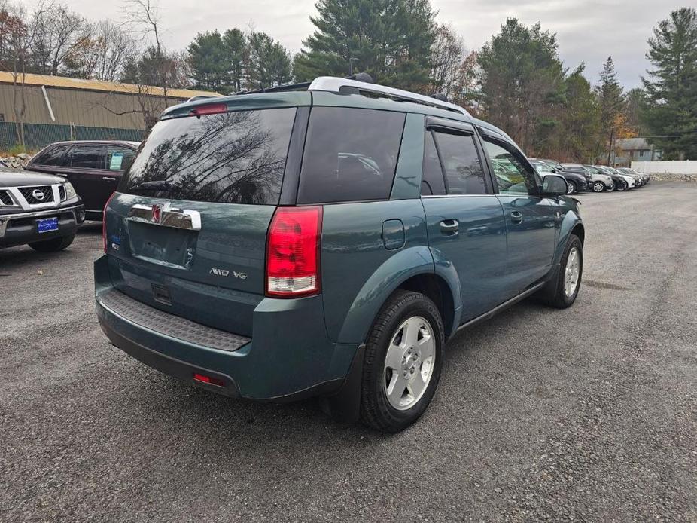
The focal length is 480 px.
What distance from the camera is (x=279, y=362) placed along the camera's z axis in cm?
210

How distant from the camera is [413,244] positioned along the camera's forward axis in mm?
2602

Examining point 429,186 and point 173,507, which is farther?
point 429,186

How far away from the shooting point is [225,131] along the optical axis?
2.44m

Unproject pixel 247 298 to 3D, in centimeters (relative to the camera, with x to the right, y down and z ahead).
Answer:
(-46, 17, 216)

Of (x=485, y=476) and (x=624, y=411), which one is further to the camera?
(x=624, y=411)

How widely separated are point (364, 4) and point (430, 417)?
38101 mm

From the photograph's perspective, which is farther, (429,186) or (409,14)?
(409,14)

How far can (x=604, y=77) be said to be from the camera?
67.8 metres

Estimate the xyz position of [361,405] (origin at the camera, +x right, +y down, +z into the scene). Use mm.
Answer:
(68, 742, 2447)

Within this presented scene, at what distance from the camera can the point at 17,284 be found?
552cm

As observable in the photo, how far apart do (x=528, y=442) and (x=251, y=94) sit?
2382 mm

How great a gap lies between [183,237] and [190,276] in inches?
8.0

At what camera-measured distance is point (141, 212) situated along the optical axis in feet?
8.39

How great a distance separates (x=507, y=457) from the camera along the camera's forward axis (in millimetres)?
2443

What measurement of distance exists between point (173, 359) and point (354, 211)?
1.12 meters

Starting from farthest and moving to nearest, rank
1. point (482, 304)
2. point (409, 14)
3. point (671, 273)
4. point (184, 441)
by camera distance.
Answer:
point (409, 14) > point (671, 273) > point (482, 304) > point (184, 441)

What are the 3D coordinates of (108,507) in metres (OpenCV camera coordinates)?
(-1.04, 1.06, 2.06)

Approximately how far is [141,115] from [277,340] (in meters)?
39.0

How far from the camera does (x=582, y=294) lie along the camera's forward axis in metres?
5.50

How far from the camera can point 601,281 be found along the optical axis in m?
6.13

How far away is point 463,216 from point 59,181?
6004mm

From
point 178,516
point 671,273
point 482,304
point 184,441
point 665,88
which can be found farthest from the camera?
point 665,88
